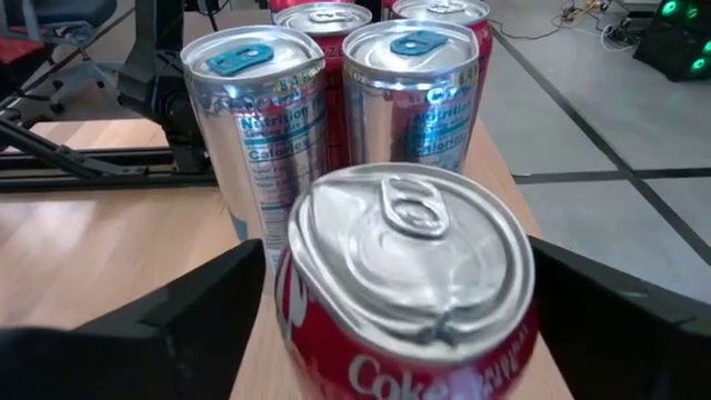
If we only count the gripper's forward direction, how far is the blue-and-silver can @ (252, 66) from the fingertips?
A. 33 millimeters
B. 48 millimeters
B

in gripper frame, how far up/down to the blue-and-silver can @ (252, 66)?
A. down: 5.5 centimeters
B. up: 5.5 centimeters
B

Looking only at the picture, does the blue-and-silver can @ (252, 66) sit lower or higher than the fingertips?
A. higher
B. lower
A

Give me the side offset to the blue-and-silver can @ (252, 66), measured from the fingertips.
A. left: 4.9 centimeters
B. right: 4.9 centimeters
A

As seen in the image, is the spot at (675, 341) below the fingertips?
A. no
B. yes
B

